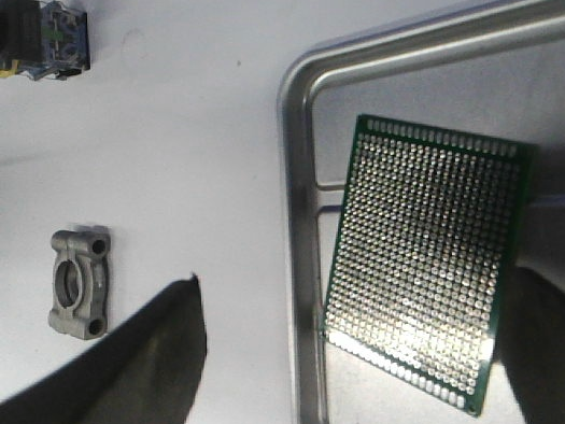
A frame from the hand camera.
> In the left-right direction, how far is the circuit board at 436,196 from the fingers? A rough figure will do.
Roughly 26 mm to the right for the circuit board at 436,196.
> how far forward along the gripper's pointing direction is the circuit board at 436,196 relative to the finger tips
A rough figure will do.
Something like 50 mm.
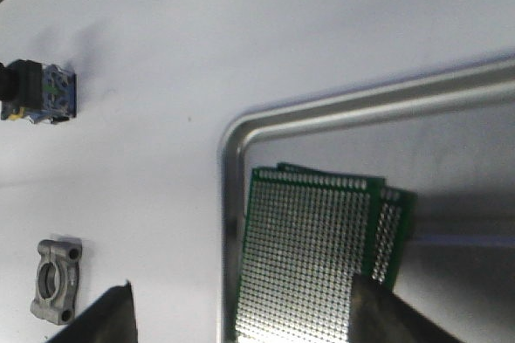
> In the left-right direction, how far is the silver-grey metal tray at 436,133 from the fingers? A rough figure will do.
Roughly 69 mm to the right for the silver-grey metal tray.
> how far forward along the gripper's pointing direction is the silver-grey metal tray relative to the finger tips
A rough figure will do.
Something like 54 mm.
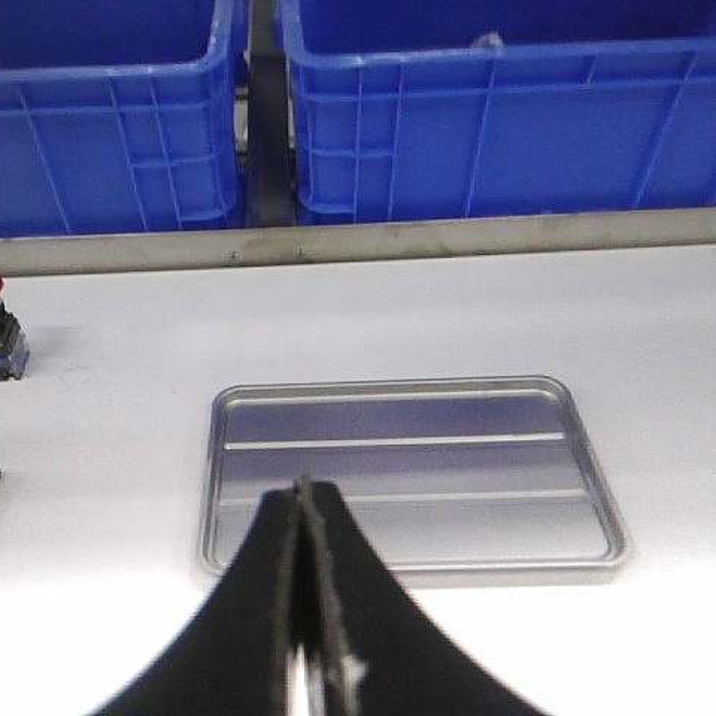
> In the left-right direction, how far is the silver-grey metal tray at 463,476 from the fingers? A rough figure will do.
Roughly 101 mm to the right for the silver-grey metal tray.
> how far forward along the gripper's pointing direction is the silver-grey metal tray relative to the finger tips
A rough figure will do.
Something like 290 mm.
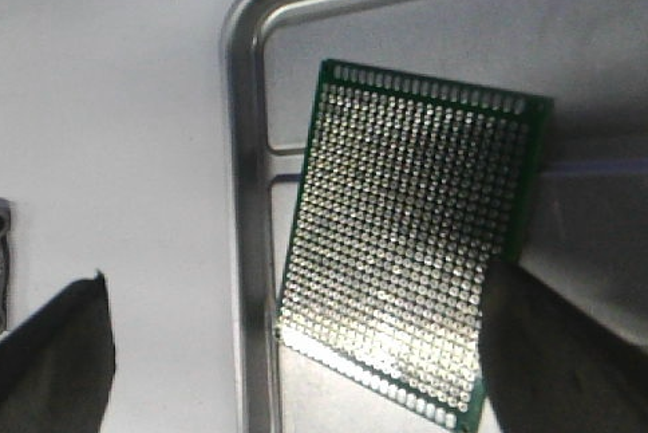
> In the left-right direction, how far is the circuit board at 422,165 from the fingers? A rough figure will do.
Roughly 30 mm to the right for the circuit board at 422,165.
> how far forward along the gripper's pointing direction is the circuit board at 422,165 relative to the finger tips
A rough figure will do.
Something like 49 mm.
